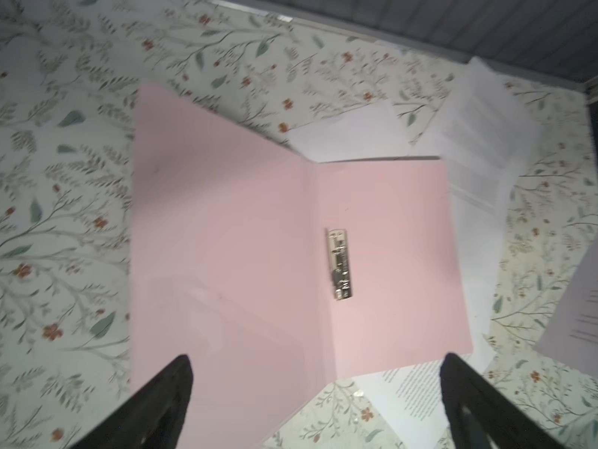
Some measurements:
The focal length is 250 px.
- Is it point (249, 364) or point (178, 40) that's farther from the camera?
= point (178, 40)
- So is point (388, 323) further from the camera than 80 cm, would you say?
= No
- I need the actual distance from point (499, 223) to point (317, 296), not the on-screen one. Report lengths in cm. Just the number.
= 37.8
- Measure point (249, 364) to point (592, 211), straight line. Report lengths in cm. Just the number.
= 75.0
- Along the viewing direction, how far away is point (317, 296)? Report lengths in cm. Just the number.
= 37.1
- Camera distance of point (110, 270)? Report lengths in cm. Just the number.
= 33.2
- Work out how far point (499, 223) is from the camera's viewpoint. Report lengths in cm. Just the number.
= 45.5
